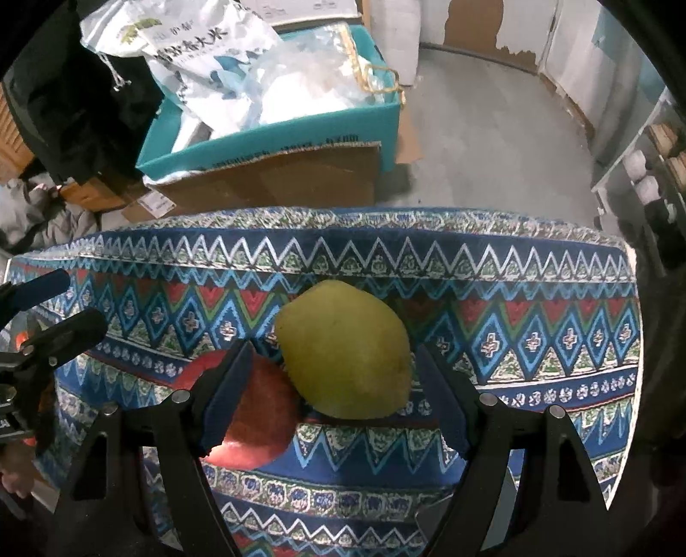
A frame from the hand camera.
- Horizontal direction for moving the patterned cloth seen at (530, 306) to the yellow-green fruit seen at (344, 343)? (left/right)
- left
- The patterned cloth seen at (530, 306) is where the red apple seen at (260, 432) has to end up. Which way does it move, left or right?
- right
- To bring the red apple seen at (260, 432) over to the patterned cloth seen at (530, 306), does the robot need to move it down or up in the image?
- up
- The yellow-green fruit seen at (344, 343) wider than 27 mm? Write 1 for yes and 0 for no.
- 1
- in the photo, does the yellow-green fruit seen at (344, 343) have to go down or up to get to the red apple seen at (260, 432)?
- down
